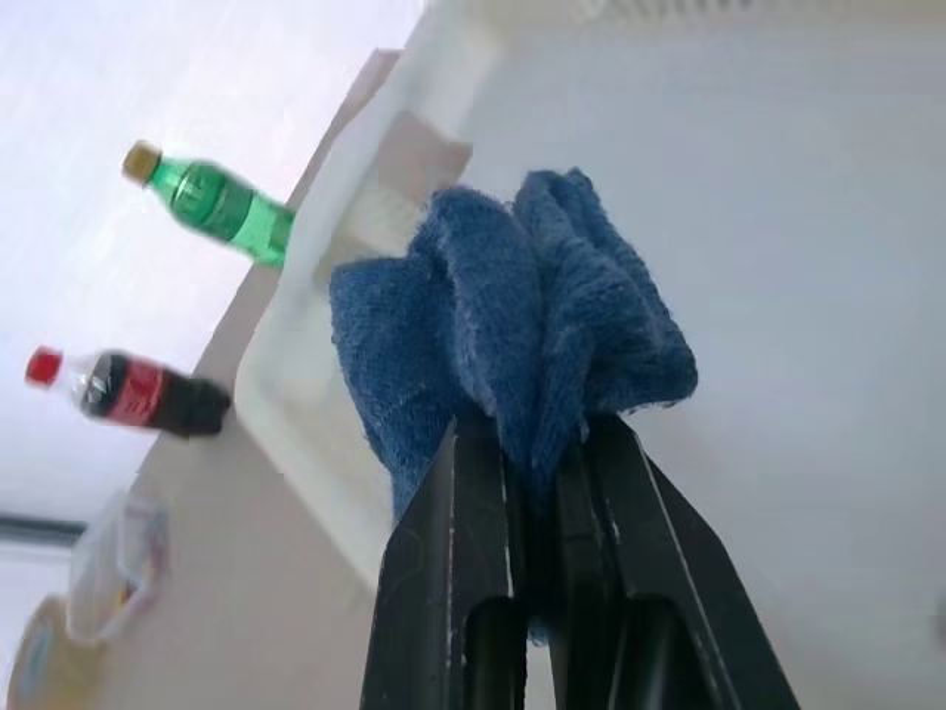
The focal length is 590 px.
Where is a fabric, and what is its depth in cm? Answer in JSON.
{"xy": [521, 314], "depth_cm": 8.2}
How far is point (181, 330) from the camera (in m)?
0.742
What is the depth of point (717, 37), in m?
0.277
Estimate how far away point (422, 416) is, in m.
0.098
